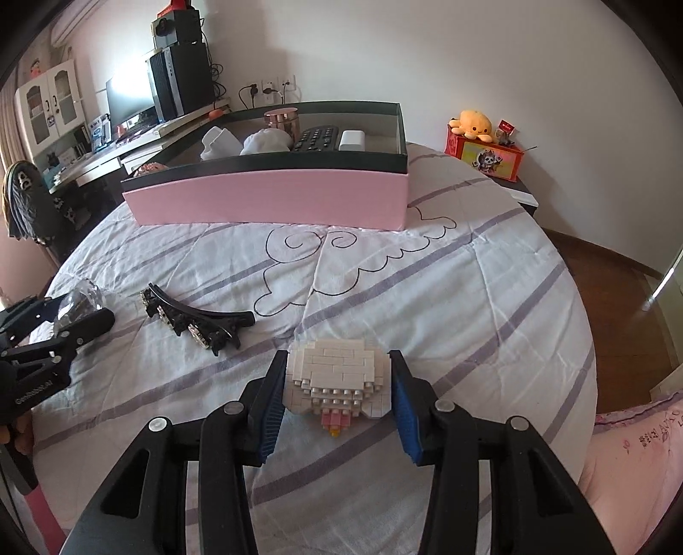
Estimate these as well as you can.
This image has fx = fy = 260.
Operator: How far apart are the point at (237, 348) and the point at (325, 199) in real space, point to point?
A) 6.6 cm
B) 34.7 cm
C) 11.5 cm
D) 20.0 cm
Robot: C
Operator: For this photo, is the point at (237, 348) or the point at (325, 199) closer to the camera?
A) the point at (237, 348)
B) the point at (325, 199)
Robot: A
Operator: What's the z-distance of the point at (152, 239) from the camera?
A) 20.3 cm
B) 32.1 cm
Robot: A
Operator: Find which of the point at (343, 374) and the point at (319, 276) lies farther from the camera.
A) the point at (343, 374)
B) the point at (319, 276)
Robot: B
Operator: Along the viewing direction, how far away is the point at (407, 483)?
A) 8.2 cm
B) 12.7 cm
Robot: A
Operator: What's the depth of the point at (496, 216) in this frame?
A) 33.9 cm
B) 59.6 cm
C) 19.3 cm
Robot: C
Operator: What's the length of the vector from the point at (496, 216) to the point at (152, 239)?
A) 31.6 cm
B) 60.5 cm
Robot: A
Operator: I'm wondering how far the point at (407, 483) is from the point at (319, 276).
A) 12.1 cm
B) 19.4 cm
Robot: A
